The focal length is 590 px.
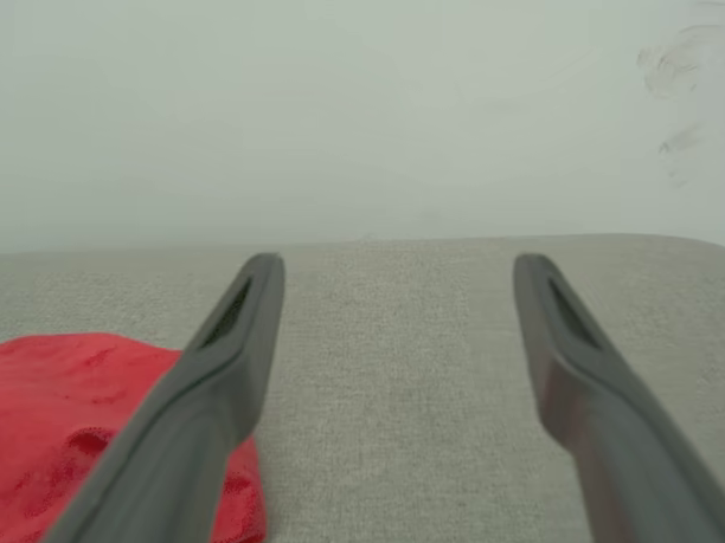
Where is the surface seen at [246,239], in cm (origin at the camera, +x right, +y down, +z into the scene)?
(-13.5, -3.9, 68.6)

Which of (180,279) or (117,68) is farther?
(117,68)

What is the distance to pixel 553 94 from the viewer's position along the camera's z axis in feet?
1.94

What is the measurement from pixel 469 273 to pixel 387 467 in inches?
7.52

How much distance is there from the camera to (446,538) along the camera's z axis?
25.3 cm

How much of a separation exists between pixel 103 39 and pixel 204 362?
1.965 ft

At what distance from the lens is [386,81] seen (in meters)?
0.59

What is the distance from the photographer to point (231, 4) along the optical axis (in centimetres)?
55.7

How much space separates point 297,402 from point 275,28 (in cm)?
40.2

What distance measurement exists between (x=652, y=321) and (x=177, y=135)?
498mm

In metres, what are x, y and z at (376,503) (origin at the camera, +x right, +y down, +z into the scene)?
(0.006, 0.105, 0.268)

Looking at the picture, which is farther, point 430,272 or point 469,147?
point 469,147

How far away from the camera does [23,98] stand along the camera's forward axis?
60.9 cm

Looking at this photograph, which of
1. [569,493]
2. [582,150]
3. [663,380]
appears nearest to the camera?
[569,493]

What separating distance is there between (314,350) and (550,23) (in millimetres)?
417

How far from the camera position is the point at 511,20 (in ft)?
1.82

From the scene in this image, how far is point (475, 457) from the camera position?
28.7 centimetres

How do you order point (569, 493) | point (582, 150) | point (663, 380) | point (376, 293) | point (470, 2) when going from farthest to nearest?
point (582, 150)
point (470, 2)
point (376, 293)
point (663, 380)
point (569, 493)

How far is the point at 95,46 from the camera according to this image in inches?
22.85

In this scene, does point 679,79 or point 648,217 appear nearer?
point 679,79

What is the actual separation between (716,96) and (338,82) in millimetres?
403

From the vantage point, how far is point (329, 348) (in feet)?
1.18

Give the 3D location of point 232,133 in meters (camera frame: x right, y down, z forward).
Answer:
(-0.139, -0.150, 0.622)
